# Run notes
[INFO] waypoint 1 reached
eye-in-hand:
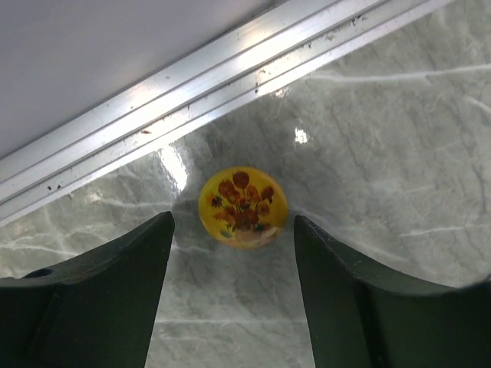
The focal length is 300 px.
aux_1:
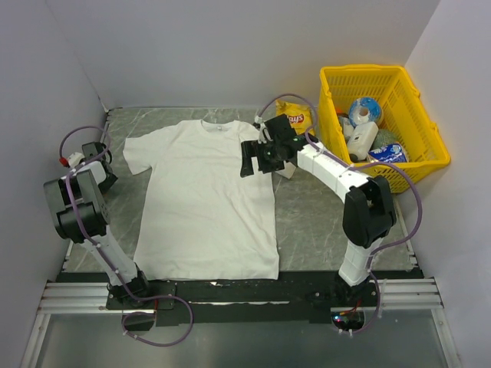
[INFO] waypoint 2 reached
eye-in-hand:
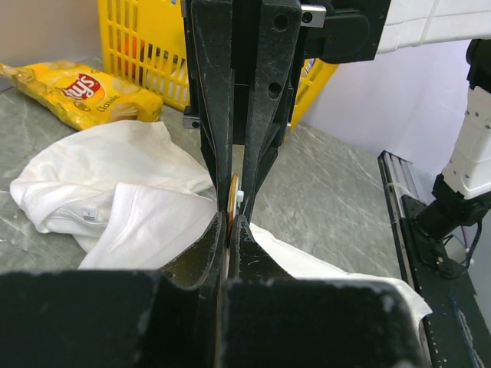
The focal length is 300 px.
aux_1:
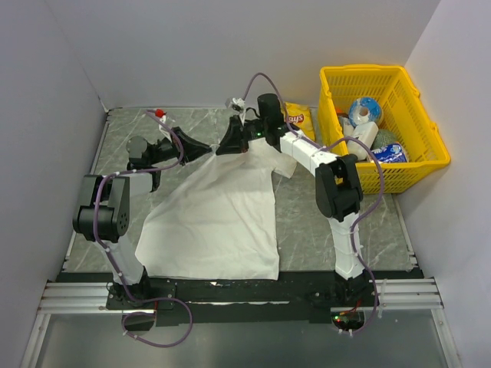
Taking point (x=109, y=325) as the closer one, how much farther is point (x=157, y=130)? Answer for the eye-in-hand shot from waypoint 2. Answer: Around 470 mm
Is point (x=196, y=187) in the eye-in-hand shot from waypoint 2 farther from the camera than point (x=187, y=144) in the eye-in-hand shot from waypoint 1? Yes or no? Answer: Yes
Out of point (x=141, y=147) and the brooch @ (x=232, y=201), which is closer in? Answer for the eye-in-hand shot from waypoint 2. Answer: The brooch @ (x=232, y=201)
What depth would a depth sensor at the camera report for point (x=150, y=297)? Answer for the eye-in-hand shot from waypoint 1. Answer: Around 117 mm
